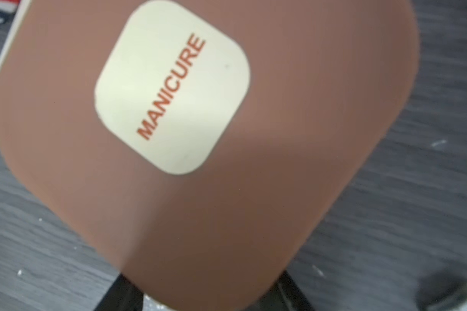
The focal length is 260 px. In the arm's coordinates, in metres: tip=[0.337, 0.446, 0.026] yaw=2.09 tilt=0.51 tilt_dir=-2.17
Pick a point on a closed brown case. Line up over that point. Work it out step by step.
Closed brown case: at (211, 88)
Going straight down, the gripper lands at: (213, 267)
Error right in the image ≈ 0.005 m
Error up in the image ≈ 0.058 m
Image right, in the arm's axes = (cos(yaw), sin(yaw)) = (cos(2.09), sin(2.09)) = (-0.496, 0.868)
Image up, in the arm's axes = (-sin(yaw), cos(yaw)) = (-0.868, -0.496)
Move = error right · image right + error up · image up = 0.005 · (-0.496, 0.868) + 0.058 · (-0.868, -0.496) = (-0.053, -0.024) m
Target = tip + move = (0.337, 0.446) + (-0.053, -0.024) = (0.284, 0.422) m
Length of the move = √((-0.053)² + (-0.024)²) = 0.058 m
Already lined up (within 0.02 m)? 0.058 ≥ 0.02, so no
